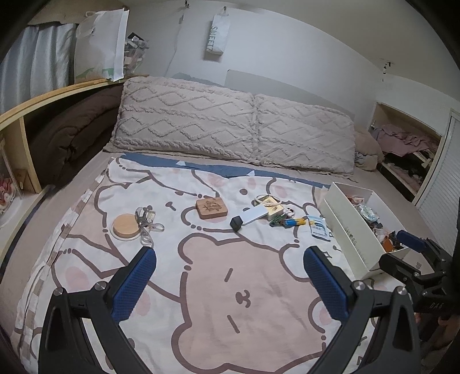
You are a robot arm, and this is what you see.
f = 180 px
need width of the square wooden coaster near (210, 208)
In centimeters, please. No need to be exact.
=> Approximately 8 cm.
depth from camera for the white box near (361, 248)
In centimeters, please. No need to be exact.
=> The camera is 35 cm from the white box near (361, 248).
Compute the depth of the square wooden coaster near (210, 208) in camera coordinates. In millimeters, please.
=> It's roughly 466 mm from the lens.
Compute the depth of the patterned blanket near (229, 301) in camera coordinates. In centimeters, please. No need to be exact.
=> Depth: 28 cm.
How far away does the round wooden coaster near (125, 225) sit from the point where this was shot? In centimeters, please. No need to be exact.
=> It's roughly 35 cm from the lens.
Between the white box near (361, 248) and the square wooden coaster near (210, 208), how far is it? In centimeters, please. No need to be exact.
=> Around 43 cm.
